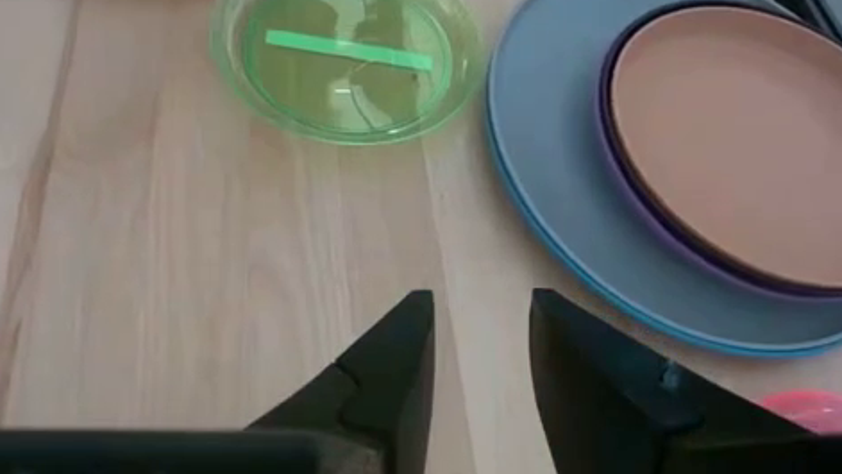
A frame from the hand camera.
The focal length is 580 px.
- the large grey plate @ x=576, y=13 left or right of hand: Right.
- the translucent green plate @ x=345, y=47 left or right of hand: Left.
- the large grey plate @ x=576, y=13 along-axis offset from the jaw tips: 305 millimetres.
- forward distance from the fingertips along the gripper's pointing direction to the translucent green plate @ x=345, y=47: 264 millimetres.
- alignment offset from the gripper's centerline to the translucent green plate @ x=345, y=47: Left by 57 millimetres and up by 27 millimetres.
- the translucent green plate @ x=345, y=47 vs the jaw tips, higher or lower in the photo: Higher.
